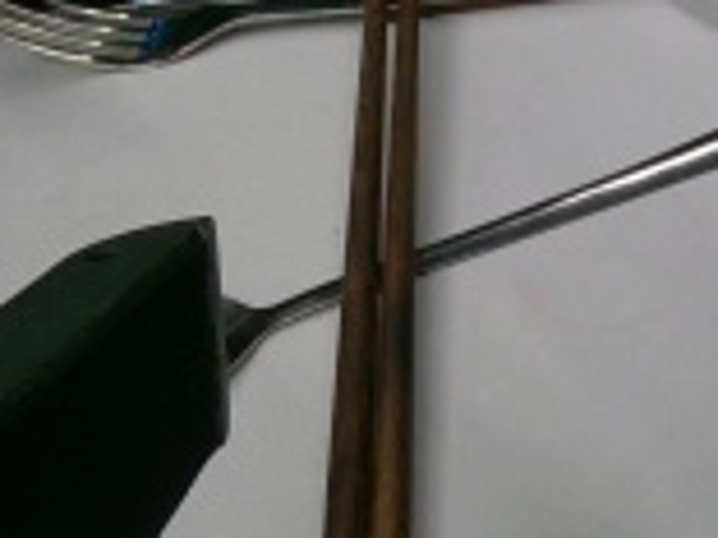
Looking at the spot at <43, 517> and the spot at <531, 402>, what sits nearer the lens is the spot at <43, 517>.
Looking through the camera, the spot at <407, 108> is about 9.1 inches away.
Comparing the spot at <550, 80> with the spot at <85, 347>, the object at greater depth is the spot at <550, 80>.
